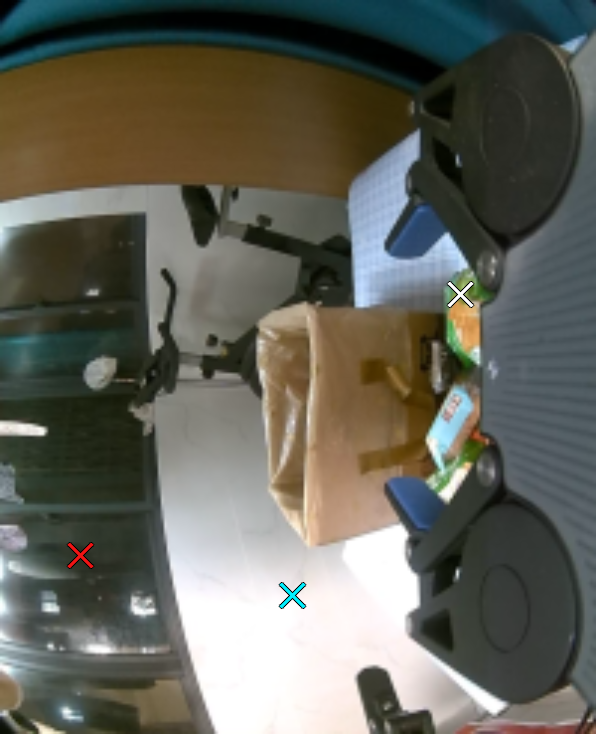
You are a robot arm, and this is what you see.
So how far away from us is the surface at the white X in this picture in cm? 33.5
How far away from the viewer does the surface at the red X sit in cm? 111.0
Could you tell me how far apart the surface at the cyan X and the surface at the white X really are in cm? 121.7
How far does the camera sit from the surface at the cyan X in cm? 109.3
